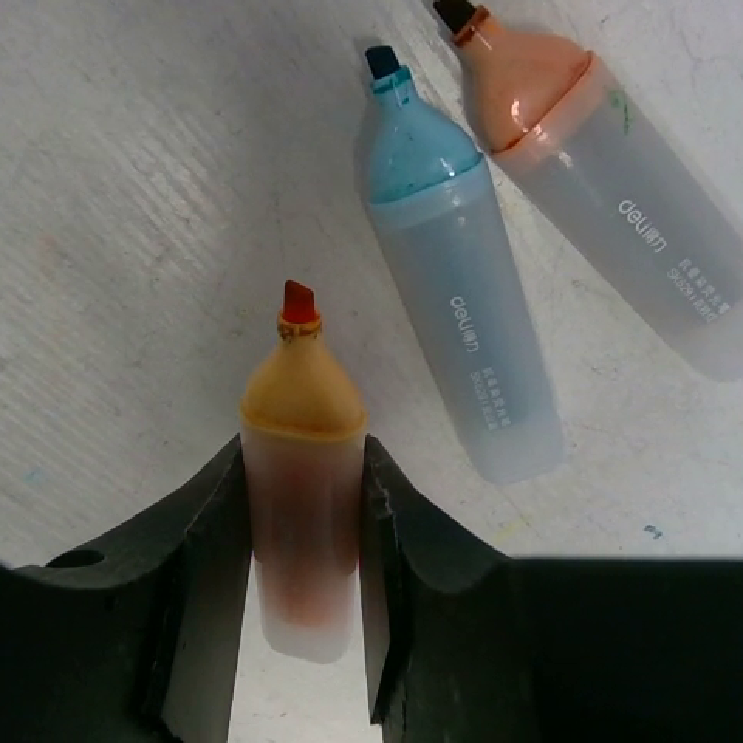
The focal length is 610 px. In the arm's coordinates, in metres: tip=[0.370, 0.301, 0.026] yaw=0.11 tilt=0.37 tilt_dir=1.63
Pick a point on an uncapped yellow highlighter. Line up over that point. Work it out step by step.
Uncapped yellow highlighter: pixel (304, 511)
Spot straight below the gripper: (307, 448)
Offset right in the image ≈ -0.001 m
Offset up in the image ≈ 0.002 m
Image right, in the arm's axes = (cos(yaw), sin(yaw)) = (cos(0.11), sin(0.11)) = (0.994, 0.110)
Image up, in the arm's axes = (-sin(yaw), cos(yaw)) = (-0.110, 0.994)
Move = offset right × image right + offset up × image up = -0.001 × (0.994, 0.110) + 0.002 × (-0.110, 0.994) = (-0.001, 0.002) m
Goal = tip + move = (0.370, 0.301) + (-0.001, 0.002) = (0.369, 0.303) m
Length of the move = √((-0.001)² + 0.002²) = 0.002 m
Lined up before the move (within 0.02 m)? 0.002 < 0.02, so yes
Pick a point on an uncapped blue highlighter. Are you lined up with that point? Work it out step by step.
Uncapped blue highlighter: pixel (457, 279)
Spot straight below the gripper: (307, 448)
Offset right in the image ≈ 0.030 m
Offset up in the image ≈ 0.047 m
Image right, in the arm's axes = (cos(yaw), sin(yaw)) = (cos(0.11), sin(0.11)) = (0.994, 0.110)
Image up, in the arm's axes = (-sin(yaw), cos(yaw)) = (-0.110, 0.994)
Move = offset right × image right + offset up × image up = 0.030 × (0.994, 0.110) + 0.047 × (-0.110, 0.994) = (0.025, 0.050) m
Goal = tip + move = (0.370, 0.301) + (0.025, 0.050) = (0.395, 0.351) m
Length of the move = √(0.025² + 0.050²) = 0.056 m
Lined up (within 0.02 m)? 0.056 ≥ 0.02, so no
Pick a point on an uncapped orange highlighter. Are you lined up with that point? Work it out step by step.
Uncapped orange highlighter: pixel (629, 217)
Spot straight below the gripper: (307, 448)
Offset right in the image ≈ 0.062 m
Offset up in the image ≈ 0.060 m
Image right, in the arm's axes = (cos(yaw), sin(yaw)) = (cos(0.11), sin(0.11)) = (0.994, 0.110)
Image up, in the arm's axes = (-sin(yaw), cos(yaw)) = (-0.110, 0.994)
Move = offset right × image right + offset up × image up = 0.062 × (0.994, 0.110) + 0.060 × (-0.110, 0.994) = (0.055, 0.066) m
Goal = tip + move = (0.370, 0.301) + (0.055, 0.066) = (0.425, 0.367) m
Length of the move = √(0.055² + 0.066²) = 0.086 m
Lined up (within 0.02 m)? 0.086 ≥ 0.02, so no
